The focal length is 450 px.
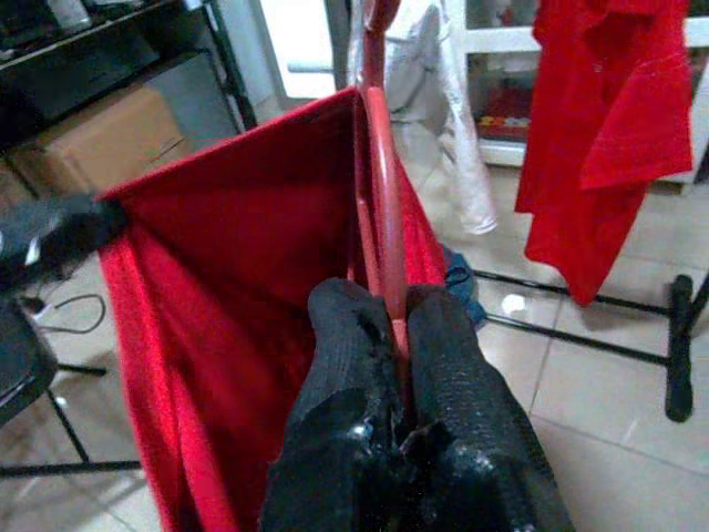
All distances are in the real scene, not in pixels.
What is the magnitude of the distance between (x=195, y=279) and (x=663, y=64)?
0.624 m

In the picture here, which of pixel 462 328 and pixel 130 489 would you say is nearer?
pixel 462 328

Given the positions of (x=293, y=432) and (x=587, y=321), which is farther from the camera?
(x=587, y=321)

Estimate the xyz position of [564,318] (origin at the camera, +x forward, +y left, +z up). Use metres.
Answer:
(1.075, -0.522, -0.148)

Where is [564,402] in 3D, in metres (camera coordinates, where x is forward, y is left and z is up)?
(0.920, -0.447, -0.302)

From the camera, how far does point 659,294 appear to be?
1084 millimetres

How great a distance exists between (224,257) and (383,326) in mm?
183

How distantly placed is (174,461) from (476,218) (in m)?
0.720

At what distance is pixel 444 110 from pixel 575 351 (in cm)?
61.5

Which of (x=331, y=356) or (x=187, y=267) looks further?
(x=187, y=267)

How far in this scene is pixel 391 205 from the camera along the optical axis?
8.9cm

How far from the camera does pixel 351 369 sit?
0.066 m

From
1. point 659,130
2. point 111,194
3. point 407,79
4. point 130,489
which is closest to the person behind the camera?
point 111,194

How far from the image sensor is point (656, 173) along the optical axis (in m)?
0.613

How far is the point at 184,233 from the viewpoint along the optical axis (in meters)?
0.232

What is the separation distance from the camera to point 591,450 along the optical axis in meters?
0.848

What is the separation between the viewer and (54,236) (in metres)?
0.198

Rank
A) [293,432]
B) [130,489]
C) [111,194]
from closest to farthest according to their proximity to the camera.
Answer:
[293,432]
[111,194]
[130,489]

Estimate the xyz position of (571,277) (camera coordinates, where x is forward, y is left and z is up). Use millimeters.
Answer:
(906, -453, -41)

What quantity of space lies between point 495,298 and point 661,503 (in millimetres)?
534

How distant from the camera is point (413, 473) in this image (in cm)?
6.0

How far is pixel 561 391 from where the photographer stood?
0.938 metres
